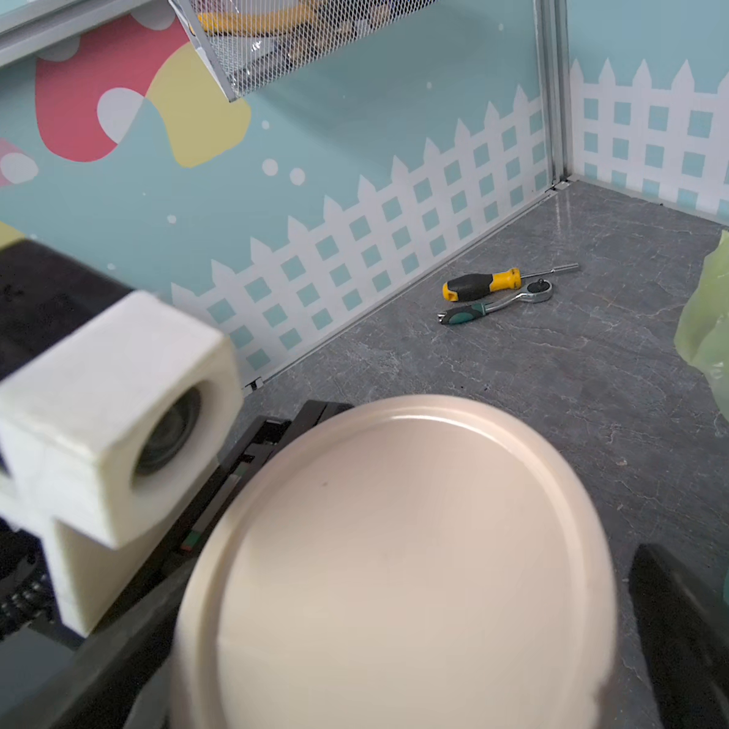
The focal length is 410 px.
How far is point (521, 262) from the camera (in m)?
0.61
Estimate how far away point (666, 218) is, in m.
0.57
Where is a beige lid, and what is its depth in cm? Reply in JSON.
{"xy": [399, 595], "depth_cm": 7.4}
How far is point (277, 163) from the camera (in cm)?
55.3
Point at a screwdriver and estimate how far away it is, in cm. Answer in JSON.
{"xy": [469, 286], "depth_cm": 57.0}
